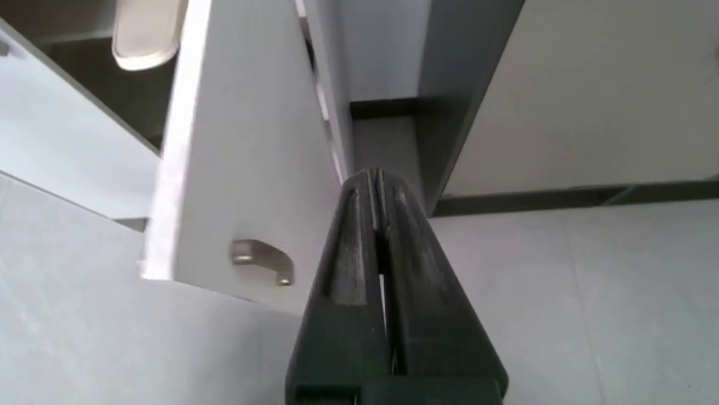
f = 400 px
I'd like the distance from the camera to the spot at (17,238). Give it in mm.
Its depth is about 1047 millimetres.

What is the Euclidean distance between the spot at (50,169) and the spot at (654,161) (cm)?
The distance is about 103.8 centimetres.

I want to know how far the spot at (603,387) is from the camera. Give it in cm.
Estimated at 89.4 centimetres.

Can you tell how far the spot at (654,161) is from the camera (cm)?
I'd say 73.4 centimetres.

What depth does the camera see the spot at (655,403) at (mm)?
Around 871 millimetres.

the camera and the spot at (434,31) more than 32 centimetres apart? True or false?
true

